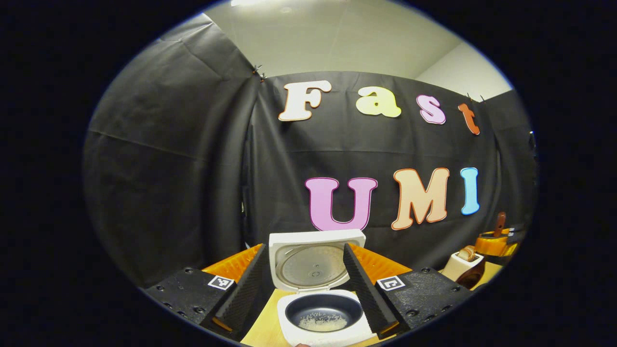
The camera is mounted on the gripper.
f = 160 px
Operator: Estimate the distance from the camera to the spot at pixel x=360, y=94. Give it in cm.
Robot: Approximately 64.6 centimeters.
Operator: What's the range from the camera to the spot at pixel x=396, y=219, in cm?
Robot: Its depth is about 55.3 centimeters.
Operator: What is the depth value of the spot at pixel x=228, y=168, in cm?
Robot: Maybe 54.1 centimeters.
